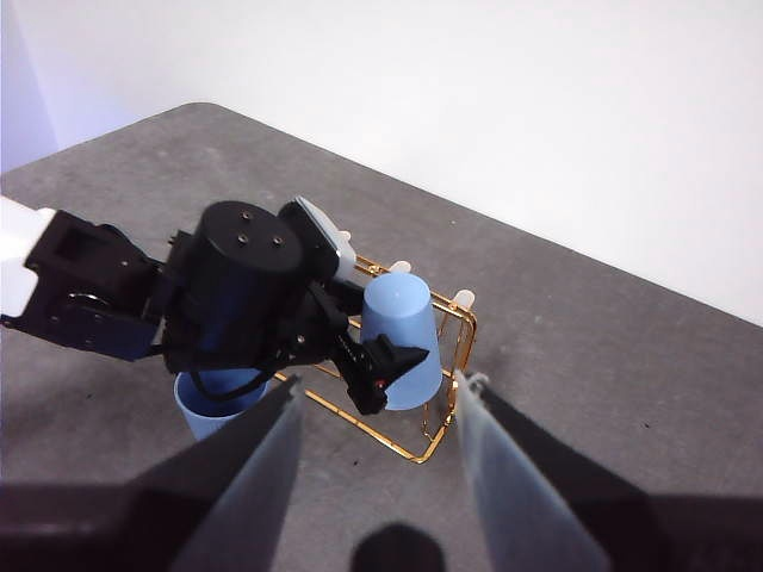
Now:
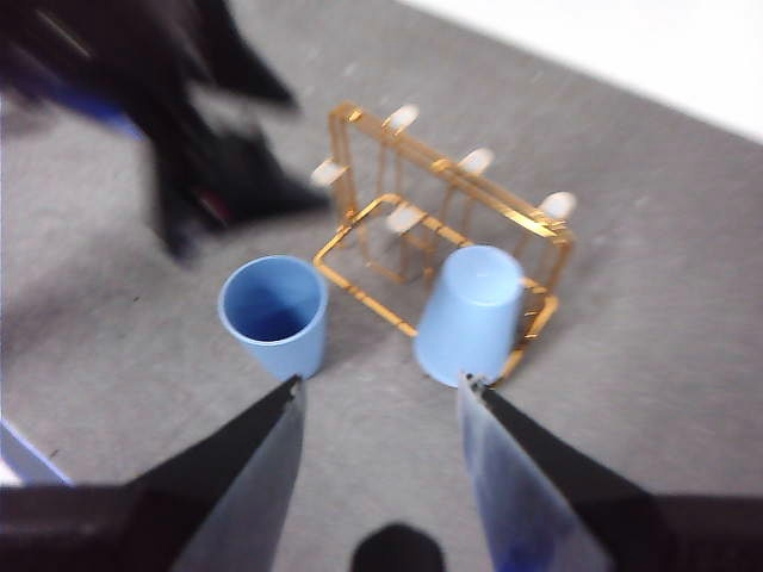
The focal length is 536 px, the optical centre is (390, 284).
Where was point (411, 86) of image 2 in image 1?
[350, 225]
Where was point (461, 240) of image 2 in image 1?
hidden
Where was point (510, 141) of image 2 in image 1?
[431, 270]
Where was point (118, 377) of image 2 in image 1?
[65, 465]
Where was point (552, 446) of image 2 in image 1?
on the gripper
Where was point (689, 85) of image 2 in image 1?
[571, 231]
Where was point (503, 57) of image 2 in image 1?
[426, 207]
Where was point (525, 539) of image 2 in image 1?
on the gripper
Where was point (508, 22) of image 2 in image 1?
[429, 181]
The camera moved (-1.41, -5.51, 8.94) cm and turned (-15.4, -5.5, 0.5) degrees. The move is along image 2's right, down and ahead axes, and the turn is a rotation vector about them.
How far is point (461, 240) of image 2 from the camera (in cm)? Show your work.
In image 1: hidden, so can't triangulate
Depth by eye ≈ 58.7 cm
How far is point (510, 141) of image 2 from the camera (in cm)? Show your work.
In image 1: (431, 270)
Lens distortion: small
Without the rotation = (431, 270) rotated by (15.4, 5.5, -0.5) degrees = (486, 119)
Parallax in x = 486 - 510 = -24 px
Pixels from centre = 486 - 390 = 96 px
Depth = (focal length × move right - pixels from centre × move ahead) / parallax = (536 × (-1.41) - 96 × 8.94) / (-24) = (-755.76 - 858.24) / (-24) = -1614 / (-24) = 67.2 cm
